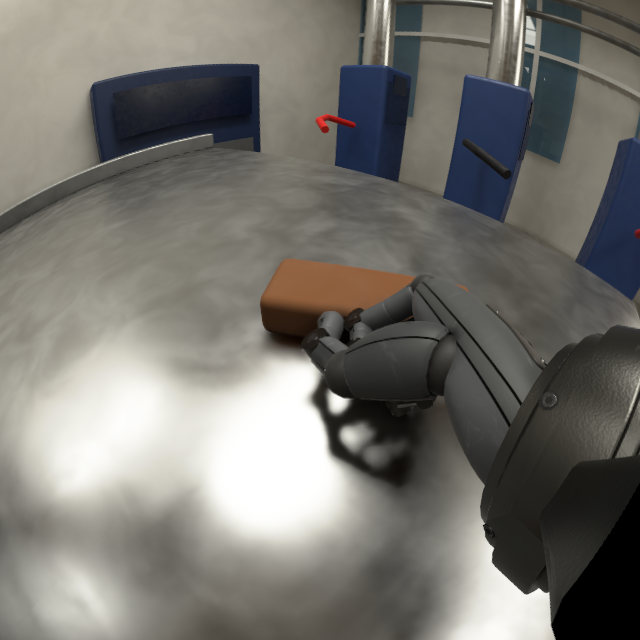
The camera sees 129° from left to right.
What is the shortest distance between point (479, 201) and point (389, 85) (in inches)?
48.26

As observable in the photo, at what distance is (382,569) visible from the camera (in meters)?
0.079

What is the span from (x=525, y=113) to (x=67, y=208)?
2353 mm

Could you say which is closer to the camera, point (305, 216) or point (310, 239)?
point (310, 239)

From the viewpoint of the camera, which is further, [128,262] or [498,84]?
[498,84]

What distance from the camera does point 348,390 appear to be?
3.88 inches

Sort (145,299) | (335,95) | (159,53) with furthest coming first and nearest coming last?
1. (335,95)
2. (159,53)
3. (145,299)

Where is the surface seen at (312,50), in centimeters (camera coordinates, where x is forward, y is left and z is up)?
(241.4, 9.3, 334.9)

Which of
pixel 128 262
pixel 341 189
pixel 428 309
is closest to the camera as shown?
pixel 428 309

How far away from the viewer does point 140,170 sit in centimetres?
60.3

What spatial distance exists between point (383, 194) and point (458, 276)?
0.220 meters

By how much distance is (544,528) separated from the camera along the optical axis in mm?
20

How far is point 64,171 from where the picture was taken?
4.777 ft

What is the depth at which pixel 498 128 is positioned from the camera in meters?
1.373

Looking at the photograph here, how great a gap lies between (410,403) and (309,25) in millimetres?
4143

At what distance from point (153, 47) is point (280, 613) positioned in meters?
3.142

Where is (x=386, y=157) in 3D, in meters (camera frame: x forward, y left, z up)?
(2.275, -0.610, 1.492)

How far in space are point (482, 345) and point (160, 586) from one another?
0.146 meters

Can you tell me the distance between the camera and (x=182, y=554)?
0.078m

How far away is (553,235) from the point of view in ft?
8.418

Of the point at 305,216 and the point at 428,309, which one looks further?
the point at 305,216

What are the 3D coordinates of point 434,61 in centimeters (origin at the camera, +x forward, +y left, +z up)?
(235.6, -146.2, 330.0)

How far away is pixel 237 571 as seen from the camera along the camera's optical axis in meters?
0.077
